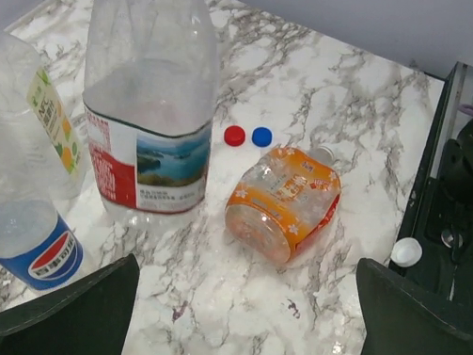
does the blue cap at [261, 135] fall within 60 centimetres of gripper tips
Write 1 for yes and 0 for no.

1

Which is closer, the red cap at [234, 136] or the yellow-green label, to the gripper fingertips?

The yellow-green label

Left of the end effector or right of it, where's the tall bottle at [10, 222]?

Left

Would the tall bottle at [10, 222] remain out ahead of the end effector after it moves 20 centimetres forward? Write 1 for yes and 0 for no.

0

